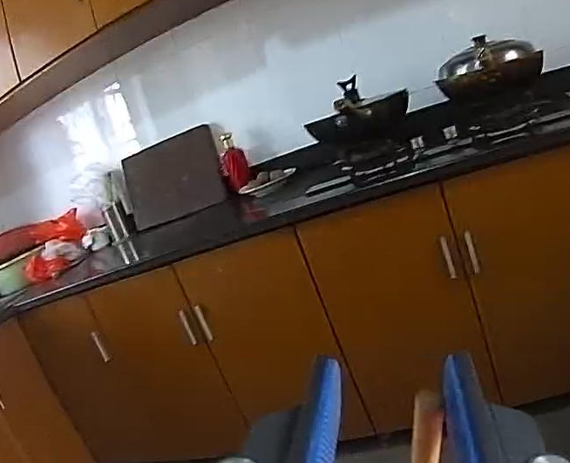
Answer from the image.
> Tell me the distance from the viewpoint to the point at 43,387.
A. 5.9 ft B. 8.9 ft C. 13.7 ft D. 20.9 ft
A
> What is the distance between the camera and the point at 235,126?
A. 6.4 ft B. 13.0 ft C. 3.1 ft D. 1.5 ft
A
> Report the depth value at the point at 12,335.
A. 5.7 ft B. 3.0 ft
A
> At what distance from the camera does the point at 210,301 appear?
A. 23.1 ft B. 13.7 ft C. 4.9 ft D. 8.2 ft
C
